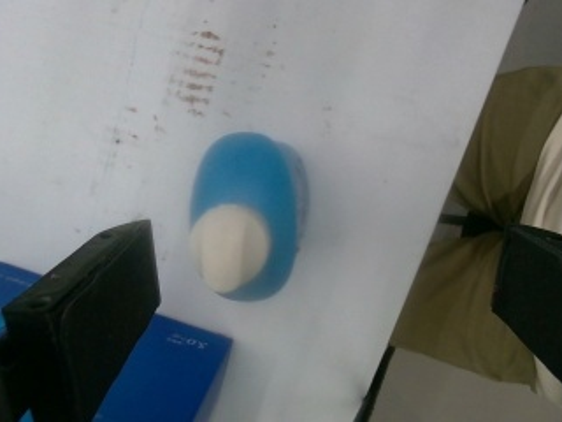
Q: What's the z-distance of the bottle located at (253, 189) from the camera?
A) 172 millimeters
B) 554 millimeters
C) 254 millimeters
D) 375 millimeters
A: A) 172 millimeters
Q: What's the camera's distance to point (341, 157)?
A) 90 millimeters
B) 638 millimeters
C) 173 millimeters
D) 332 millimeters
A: D) 332 millimeters
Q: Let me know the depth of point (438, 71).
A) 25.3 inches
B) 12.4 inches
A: B) 12.4 inches
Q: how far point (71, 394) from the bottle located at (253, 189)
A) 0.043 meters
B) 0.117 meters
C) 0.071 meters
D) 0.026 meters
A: B) 0.117 meters
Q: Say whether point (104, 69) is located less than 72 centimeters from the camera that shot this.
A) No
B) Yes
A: B) Yes
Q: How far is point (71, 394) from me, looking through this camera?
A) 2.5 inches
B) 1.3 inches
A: A) 2.5 inches
